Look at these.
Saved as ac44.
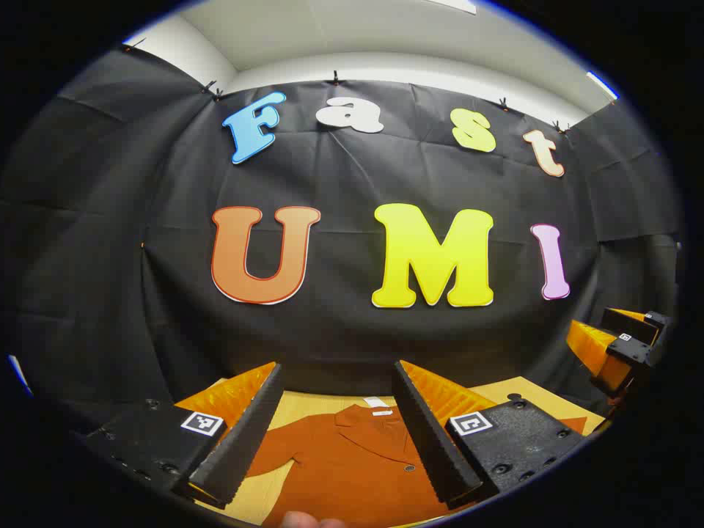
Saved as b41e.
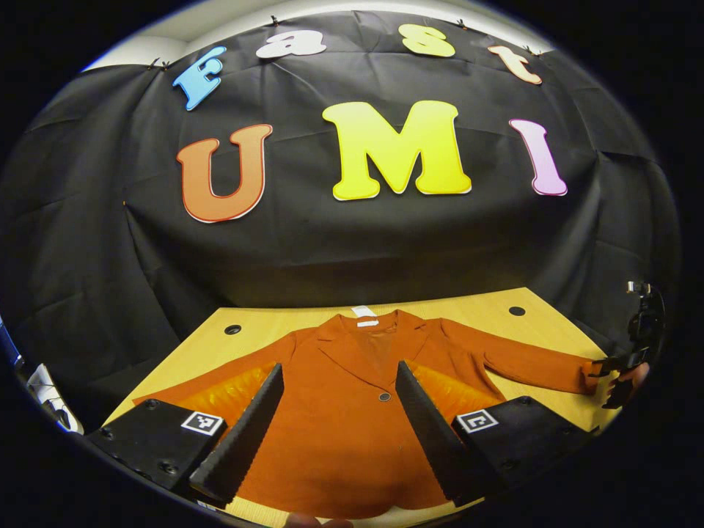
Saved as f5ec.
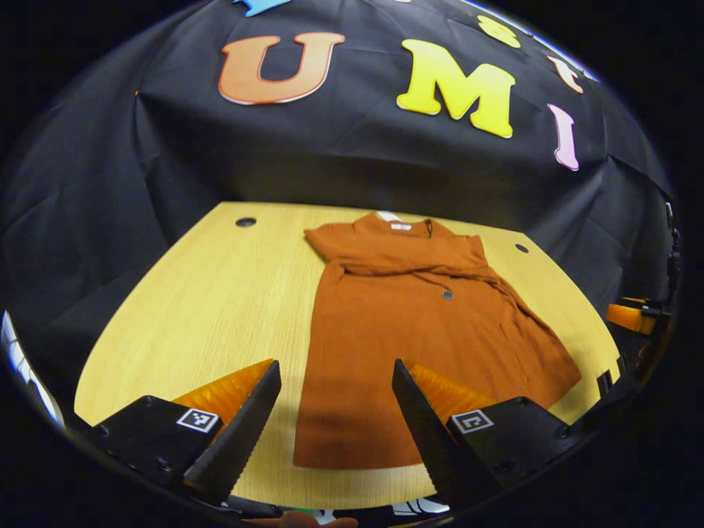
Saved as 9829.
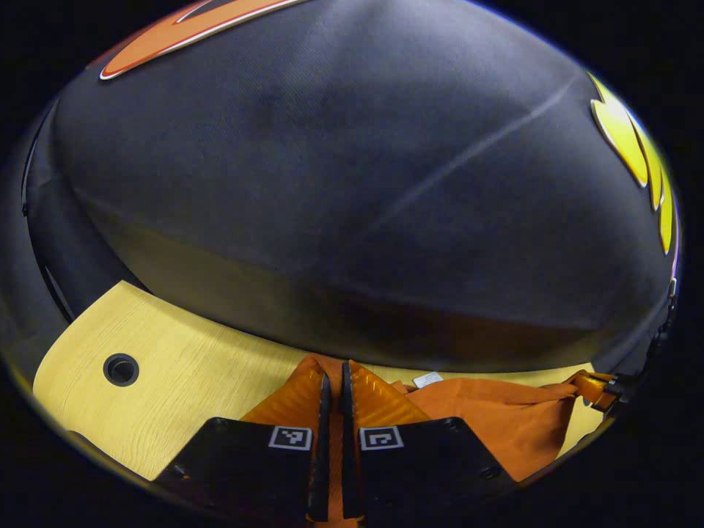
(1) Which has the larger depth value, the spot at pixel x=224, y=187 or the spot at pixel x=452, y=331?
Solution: The spot at pixel x=452, y=331
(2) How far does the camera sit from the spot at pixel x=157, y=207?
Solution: 11.5cm
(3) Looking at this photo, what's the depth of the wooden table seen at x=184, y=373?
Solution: 18.4cm
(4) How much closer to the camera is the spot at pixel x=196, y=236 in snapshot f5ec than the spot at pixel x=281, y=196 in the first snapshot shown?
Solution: 15.2cm
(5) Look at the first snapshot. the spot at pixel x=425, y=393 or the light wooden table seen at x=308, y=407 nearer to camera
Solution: The spot at pixel x=425, y=393
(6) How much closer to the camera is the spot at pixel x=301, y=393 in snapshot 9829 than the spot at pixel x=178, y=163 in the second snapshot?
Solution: 41.2cm
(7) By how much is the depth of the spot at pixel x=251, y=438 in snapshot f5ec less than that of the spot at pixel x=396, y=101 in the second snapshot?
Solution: 38.5cm
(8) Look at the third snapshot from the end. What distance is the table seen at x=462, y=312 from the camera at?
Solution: 58.8cm
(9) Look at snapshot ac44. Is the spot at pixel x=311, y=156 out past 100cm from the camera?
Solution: No
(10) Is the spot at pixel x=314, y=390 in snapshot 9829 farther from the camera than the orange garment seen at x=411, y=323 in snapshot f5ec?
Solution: No
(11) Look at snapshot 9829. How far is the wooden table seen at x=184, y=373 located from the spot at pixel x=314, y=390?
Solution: 19.5cm
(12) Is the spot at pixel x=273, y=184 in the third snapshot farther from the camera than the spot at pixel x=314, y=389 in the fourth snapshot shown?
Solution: Yes
